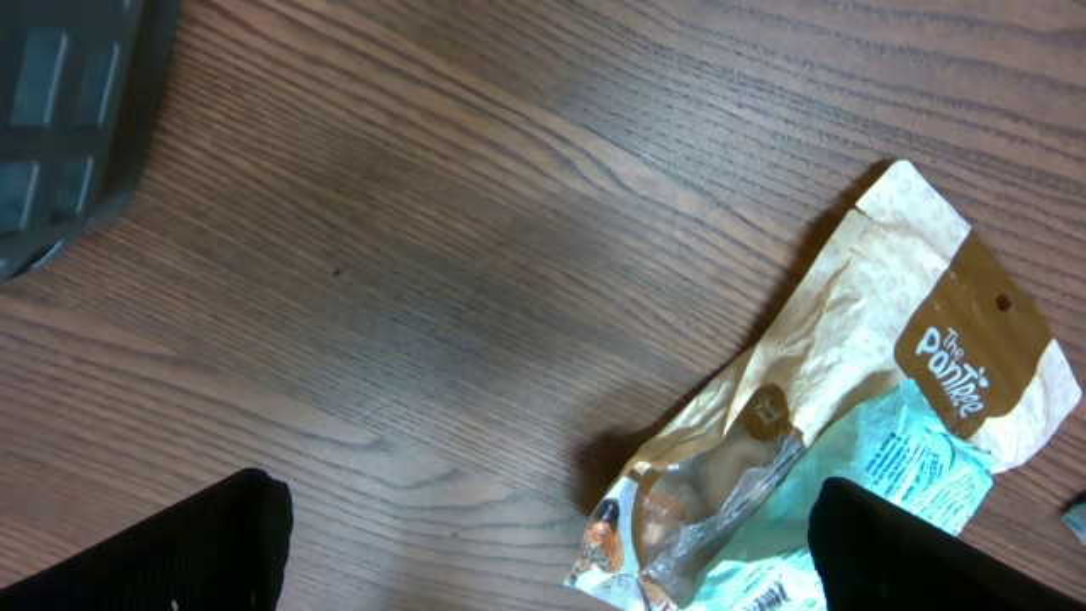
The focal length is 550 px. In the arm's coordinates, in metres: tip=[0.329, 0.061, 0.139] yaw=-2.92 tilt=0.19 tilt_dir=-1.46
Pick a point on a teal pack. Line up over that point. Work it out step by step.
Teal pack: pixel (888, 448)
Spot straight below the gripper: (535, 296)
Error right in the picture: about 0.128 m
Error up in the picture: about -0.043 m
Picture right, in the arm's axes = (cos(yaw), sin(yaw)) = (cos(-2.92), sin(-2.92)) = (-0.976, -0.220)
Picture up, in the arm's axes = (-sin(yaw), cos(yaw)) = (0.220, -0.976)
Move = error right * picture right + error up * picture up = 0.128 * (-0.976, -0.220) + (-0.043) * (0.220, -0.976) = (-0.134, 0.014) m
Target = tip + move = (0.329, 0.061) + (-0.134, 0.014) = (0.195, 0.075) m
Length of the move = sqrt((-0.134)^2 + 0.014^2) = 0.135 m
Lined up already (within 0.02 m)? 0.135 >= 0.02, so no
